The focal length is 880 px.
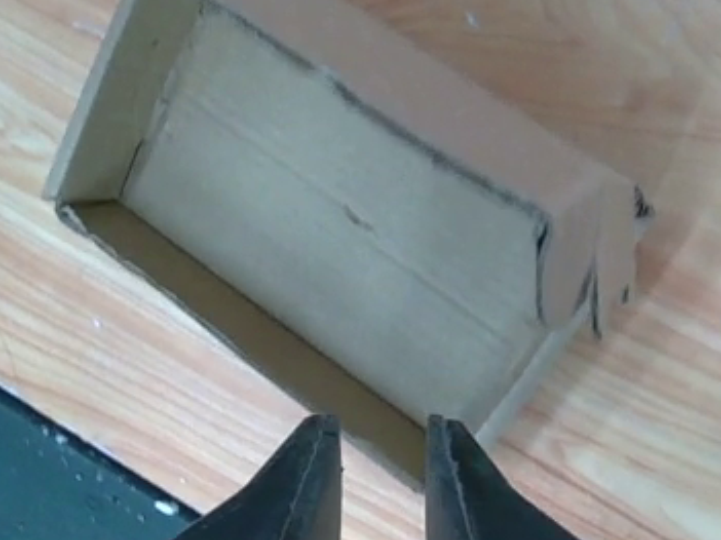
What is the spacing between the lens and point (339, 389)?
23.7 centimetres

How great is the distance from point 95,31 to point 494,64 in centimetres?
11.6

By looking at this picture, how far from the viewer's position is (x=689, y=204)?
0.202 meters

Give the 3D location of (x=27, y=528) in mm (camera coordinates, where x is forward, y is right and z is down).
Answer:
(290, -110, 86)

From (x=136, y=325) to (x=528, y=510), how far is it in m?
0.187

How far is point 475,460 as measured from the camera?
0.387 ft

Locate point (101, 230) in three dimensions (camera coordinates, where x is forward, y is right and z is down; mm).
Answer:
(252, -73, -11)

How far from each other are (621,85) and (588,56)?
0.033 ft

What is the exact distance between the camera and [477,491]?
10.4cm

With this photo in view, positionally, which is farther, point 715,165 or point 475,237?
point 475,237

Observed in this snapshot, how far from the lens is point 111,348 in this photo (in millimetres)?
270

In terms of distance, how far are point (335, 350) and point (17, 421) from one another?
0.117m

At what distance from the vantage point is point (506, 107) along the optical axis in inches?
8.35

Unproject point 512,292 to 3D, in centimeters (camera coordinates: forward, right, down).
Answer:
(22.0, 3.8, 0.6)

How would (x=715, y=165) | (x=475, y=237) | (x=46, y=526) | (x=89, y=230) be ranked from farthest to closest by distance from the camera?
(x=46, y=526) > (x=89, y=230) > (x=475, y=237) > (x=715, y=165)

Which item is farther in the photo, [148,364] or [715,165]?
[148,364]

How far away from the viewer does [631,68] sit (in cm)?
20.3

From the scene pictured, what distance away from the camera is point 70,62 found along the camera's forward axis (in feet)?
0.856

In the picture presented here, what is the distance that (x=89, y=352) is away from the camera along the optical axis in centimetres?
27.3

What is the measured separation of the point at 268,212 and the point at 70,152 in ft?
0.186

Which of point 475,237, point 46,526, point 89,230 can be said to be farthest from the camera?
point 46,526

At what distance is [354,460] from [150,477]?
0.228 feet
